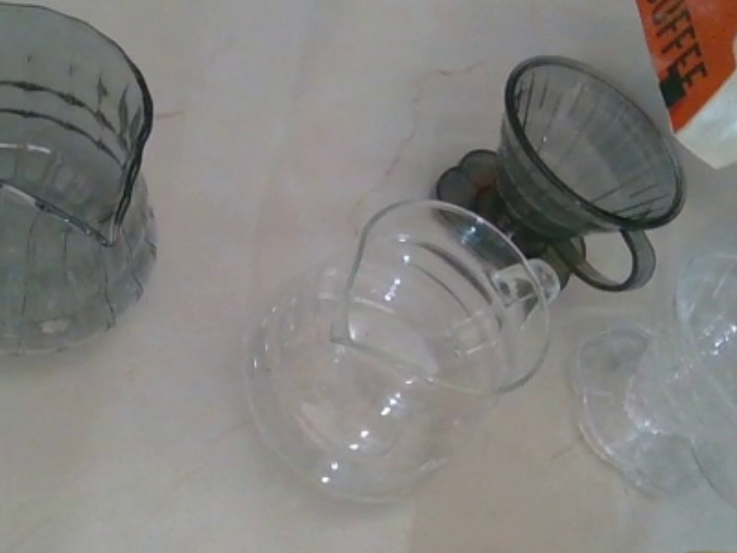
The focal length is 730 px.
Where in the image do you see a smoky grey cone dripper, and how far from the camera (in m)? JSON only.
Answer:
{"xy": [588, 155], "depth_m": 0.416}

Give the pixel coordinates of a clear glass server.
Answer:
(393, 347)

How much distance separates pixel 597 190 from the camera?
16.20 inches

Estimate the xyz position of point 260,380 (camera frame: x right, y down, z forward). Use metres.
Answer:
(-0.047, 0.046, 0.312)

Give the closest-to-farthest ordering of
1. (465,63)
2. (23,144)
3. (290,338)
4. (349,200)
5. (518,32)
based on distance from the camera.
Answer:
(23,144) < (290,338) < (349,200) < (465,63) < (518,32)

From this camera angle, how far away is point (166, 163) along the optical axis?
1.148 ft

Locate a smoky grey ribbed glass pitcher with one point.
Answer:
[17,183]

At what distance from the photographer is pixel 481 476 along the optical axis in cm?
33.9

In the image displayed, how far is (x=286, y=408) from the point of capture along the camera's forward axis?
1.018 feet

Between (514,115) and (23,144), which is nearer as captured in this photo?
(23,144)

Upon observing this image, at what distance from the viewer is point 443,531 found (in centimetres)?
31.5

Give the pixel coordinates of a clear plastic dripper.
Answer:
[726, 378]

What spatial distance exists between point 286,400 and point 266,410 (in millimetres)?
11

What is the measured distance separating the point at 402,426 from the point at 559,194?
13.0 cm

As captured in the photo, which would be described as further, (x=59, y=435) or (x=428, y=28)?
(x=428, y=28)

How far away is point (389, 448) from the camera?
32.2 centimetres

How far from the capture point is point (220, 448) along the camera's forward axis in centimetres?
28.8

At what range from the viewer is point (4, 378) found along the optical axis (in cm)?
26.3

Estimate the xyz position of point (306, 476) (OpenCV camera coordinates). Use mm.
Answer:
(-26, 84, 298)

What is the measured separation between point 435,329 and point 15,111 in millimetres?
216

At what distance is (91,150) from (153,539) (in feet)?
0.519
